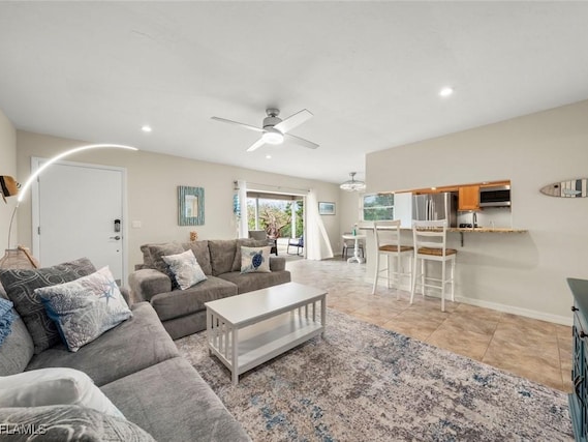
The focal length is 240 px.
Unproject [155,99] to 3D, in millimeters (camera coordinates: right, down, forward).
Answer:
(-1362, -1202, 2510)

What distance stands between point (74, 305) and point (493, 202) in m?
4.25

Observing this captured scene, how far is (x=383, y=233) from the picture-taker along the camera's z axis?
169 inches

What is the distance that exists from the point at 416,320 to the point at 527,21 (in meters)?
2.68

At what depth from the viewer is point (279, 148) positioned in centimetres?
415

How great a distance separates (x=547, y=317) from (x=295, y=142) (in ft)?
12.5

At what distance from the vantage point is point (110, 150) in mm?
3954

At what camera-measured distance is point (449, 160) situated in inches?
134

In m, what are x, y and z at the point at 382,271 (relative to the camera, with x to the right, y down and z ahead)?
(1.58, 0.89, 4.21)

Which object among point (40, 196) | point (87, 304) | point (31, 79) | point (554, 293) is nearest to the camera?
point (87, 304)

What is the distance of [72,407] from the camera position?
0.45 meters

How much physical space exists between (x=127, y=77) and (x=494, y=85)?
3.22 m

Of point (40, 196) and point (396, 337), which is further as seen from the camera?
point (40, 196)

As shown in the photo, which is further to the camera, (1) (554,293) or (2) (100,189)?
(2) (100,189)

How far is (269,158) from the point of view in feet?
15.7

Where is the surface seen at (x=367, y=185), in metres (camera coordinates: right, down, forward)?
(1.36, -0.64, 4.40)

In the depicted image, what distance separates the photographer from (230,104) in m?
2.55

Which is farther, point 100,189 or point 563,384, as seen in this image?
point 100,189

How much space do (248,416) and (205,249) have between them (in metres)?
2.22

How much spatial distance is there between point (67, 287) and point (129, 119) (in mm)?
2240

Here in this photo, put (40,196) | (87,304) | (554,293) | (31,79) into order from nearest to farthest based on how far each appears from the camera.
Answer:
1. (87,304)
2. (31,79)
3. (554,293)
4. (40,196)

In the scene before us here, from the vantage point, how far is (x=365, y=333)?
241 centimetres

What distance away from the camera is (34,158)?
343 cm
